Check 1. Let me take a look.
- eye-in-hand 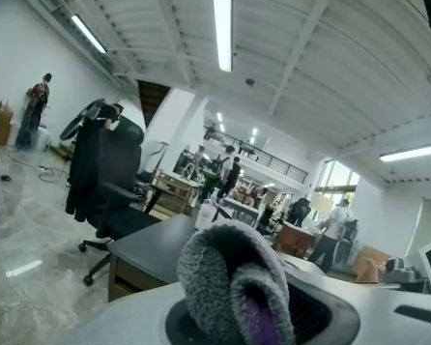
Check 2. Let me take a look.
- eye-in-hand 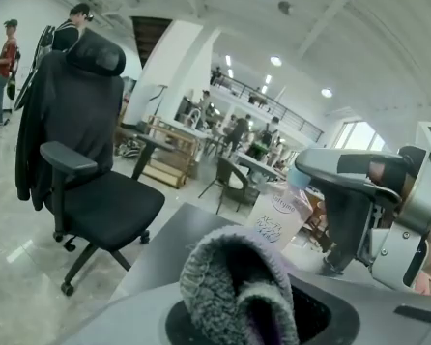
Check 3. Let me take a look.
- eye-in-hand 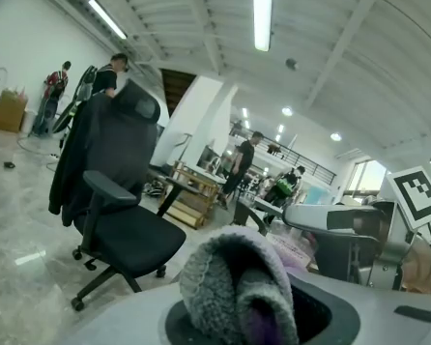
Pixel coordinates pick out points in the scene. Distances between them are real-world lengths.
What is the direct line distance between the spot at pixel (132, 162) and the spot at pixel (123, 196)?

0.52 m

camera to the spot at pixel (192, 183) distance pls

3.13 m

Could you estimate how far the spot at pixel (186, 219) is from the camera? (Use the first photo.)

0.71 m

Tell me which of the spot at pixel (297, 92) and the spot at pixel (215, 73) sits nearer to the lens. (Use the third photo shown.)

the spot at pixel (297, 92)

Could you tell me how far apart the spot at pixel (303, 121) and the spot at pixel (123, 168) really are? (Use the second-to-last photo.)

5.95 m

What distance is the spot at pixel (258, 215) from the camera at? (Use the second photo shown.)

0.18 m

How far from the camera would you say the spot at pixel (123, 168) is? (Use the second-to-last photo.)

2.02 m

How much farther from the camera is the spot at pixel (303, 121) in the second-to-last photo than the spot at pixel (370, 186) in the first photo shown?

2.13 m

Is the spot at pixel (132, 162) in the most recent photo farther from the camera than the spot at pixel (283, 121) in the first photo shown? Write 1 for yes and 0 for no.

0

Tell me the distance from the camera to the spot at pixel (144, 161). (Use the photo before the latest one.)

0.93 m

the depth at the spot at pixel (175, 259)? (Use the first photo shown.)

0.35 m

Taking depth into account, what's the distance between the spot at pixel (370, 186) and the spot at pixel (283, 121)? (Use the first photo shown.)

3.63 m

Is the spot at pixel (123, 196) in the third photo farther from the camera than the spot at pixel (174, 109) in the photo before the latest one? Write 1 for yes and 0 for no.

0

